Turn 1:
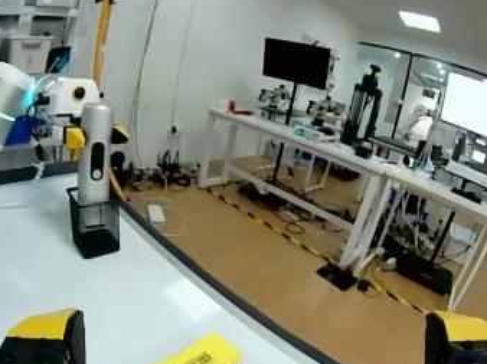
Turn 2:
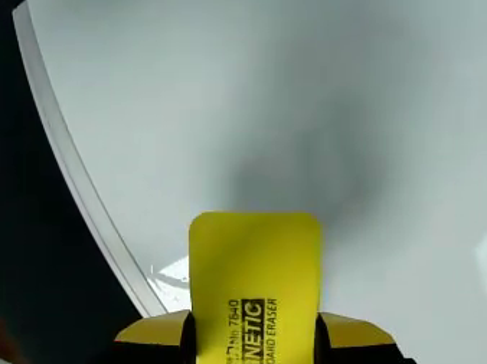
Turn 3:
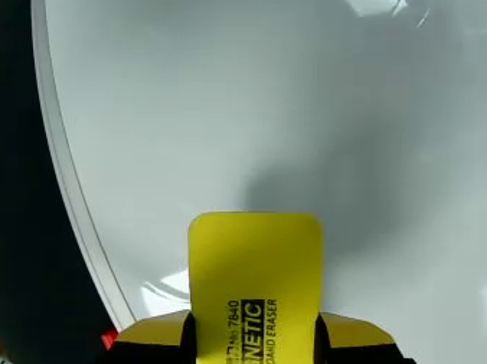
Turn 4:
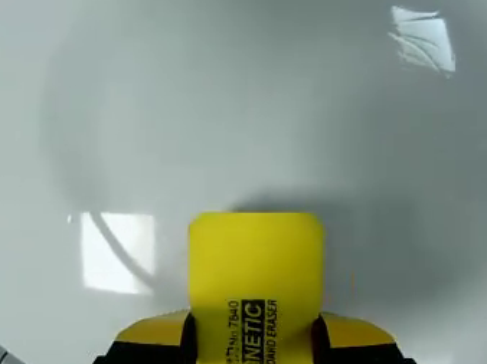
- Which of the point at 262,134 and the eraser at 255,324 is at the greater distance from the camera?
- The point at 262,134
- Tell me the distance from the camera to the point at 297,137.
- 0.15 m
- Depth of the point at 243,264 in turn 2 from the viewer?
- 0.10 m
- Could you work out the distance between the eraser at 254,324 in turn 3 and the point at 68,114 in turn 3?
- 0.19 m
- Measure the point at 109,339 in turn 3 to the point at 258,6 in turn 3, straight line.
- 0.26 m
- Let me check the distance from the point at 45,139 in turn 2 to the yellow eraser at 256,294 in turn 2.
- 0.18 m
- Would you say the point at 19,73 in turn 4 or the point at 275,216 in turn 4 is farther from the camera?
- The point at 19,73 in turn 4
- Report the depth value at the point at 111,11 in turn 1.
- 2.09 m
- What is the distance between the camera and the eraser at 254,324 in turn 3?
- 0.10 m
